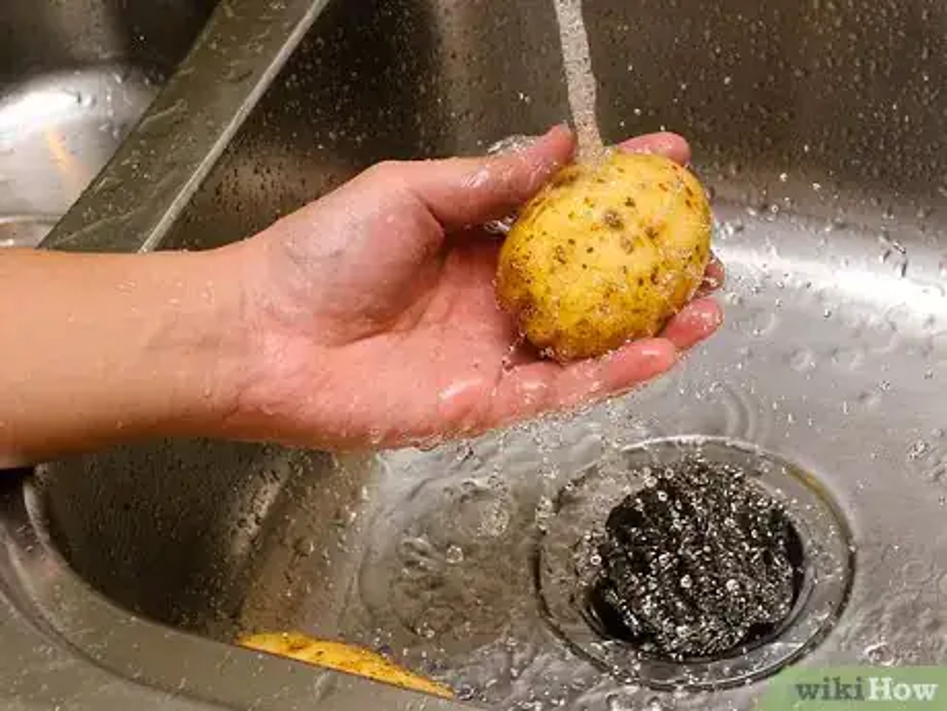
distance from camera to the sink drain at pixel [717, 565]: 72 centimeters.
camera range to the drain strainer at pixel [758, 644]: 70 centimeters.
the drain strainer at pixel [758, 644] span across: 11 centimeters.
